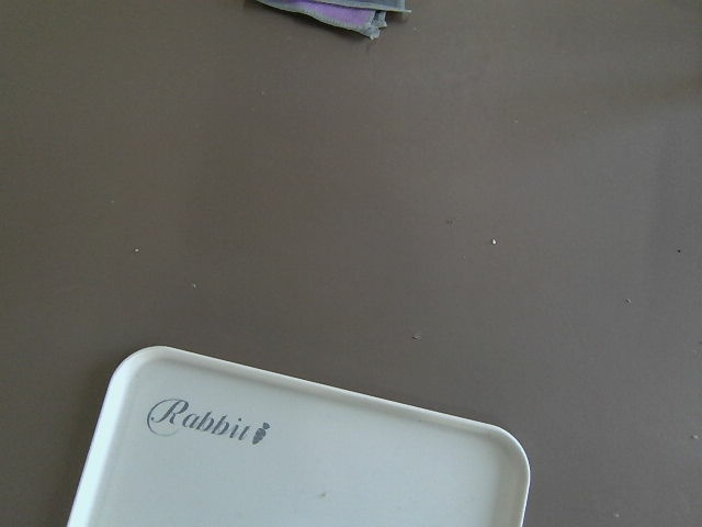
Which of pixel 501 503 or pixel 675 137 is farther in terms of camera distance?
pixel 675 137

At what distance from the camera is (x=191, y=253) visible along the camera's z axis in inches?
15.33

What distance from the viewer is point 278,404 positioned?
1.222 ft

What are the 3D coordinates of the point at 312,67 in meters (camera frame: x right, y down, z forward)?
(-0.033, -0.159, 0.416)

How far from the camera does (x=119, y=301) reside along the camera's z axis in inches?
15.04

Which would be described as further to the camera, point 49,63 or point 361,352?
point 49,63

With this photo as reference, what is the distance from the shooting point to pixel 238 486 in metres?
0.36

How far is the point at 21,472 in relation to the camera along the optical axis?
14.22 inches

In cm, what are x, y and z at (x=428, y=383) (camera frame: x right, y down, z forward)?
(5.7, 9.1, 38.1)

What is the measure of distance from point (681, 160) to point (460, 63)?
198mm

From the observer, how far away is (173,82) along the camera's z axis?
1.344ft

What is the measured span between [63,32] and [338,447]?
39.7cm

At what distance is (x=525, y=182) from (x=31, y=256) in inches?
15.29

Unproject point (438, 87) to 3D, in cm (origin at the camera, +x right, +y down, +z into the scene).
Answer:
(7.0, -14.3, 41.7)

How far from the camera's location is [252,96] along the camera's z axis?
410mm

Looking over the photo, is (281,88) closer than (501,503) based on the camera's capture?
No

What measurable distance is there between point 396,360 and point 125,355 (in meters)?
0.20

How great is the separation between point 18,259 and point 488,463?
1.259ft

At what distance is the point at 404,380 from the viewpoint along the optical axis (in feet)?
1.25

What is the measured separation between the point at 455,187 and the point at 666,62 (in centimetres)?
21.4

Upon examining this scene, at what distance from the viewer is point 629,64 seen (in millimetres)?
425
